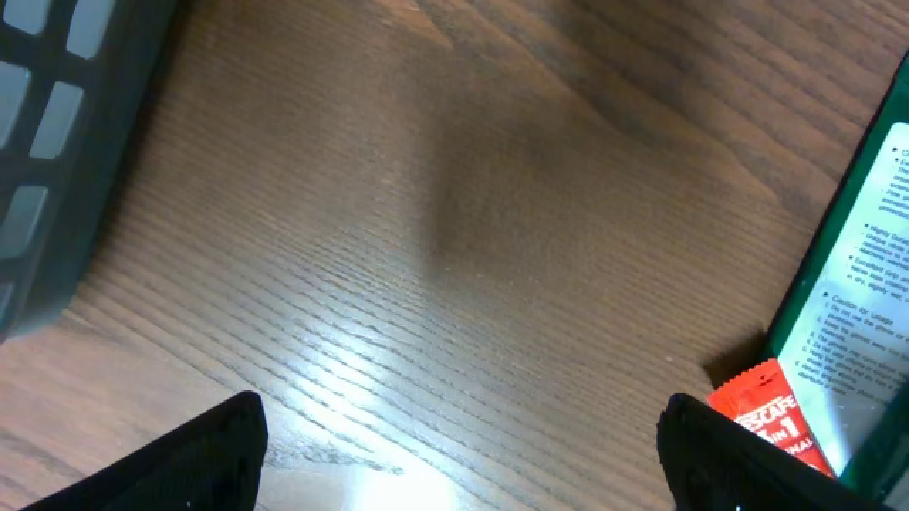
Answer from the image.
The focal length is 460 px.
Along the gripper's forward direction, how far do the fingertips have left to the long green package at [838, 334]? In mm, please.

90

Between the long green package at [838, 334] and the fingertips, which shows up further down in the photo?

the fingertips

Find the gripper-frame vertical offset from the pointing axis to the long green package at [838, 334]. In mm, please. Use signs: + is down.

43

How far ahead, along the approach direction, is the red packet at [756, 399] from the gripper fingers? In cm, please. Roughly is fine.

7

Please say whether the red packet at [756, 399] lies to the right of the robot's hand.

yes

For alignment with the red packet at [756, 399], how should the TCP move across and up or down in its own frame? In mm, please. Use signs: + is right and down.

(125, 65)

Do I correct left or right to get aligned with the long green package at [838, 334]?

right

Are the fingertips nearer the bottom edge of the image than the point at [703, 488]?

no

